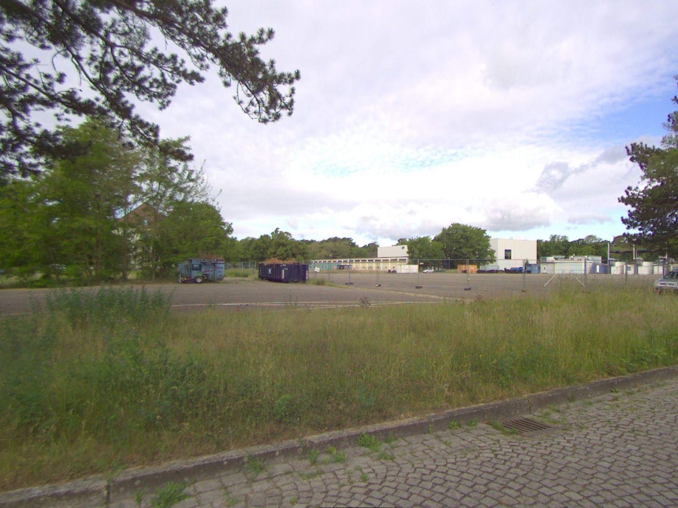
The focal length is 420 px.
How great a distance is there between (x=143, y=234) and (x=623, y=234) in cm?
3365

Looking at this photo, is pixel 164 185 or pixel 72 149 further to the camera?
pixel 164 185

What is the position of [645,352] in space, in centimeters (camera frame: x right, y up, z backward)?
(508, -158, -665)

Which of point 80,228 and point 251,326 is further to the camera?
point 80,228

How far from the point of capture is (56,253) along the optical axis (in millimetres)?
27783

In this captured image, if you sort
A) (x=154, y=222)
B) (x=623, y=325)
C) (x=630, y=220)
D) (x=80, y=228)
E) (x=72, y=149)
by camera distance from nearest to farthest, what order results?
(x=623, y=325) < (x=72, y=149) < (x=154, y=222) < (x=80, y=228) < (x=630, y=220)

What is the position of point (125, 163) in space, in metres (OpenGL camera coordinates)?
(-14.09, 5.76, -28.40)

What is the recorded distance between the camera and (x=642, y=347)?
665 centimetres

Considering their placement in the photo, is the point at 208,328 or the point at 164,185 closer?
the point at 208,328

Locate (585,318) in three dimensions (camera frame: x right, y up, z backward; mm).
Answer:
(4451, -1129, -7311)

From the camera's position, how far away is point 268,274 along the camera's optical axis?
3751 centimetres

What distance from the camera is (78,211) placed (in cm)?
2735

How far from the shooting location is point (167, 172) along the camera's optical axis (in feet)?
98.4

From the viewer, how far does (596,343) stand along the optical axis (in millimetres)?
6702

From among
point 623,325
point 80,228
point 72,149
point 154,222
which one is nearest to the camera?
point 623,325

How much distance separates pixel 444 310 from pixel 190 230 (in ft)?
73.6

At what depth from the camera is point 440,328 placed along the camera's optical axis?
789cm

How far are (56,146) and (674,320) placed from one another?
16503 millimetres

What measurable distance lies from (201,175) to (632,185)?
31.0 metres

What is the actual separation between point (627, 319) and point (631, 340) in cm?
34

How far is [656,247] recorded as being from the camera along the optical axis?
2797 cm

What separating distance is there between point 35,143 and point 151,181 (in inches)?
768

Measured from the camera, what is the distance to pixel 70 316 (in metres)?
7.15
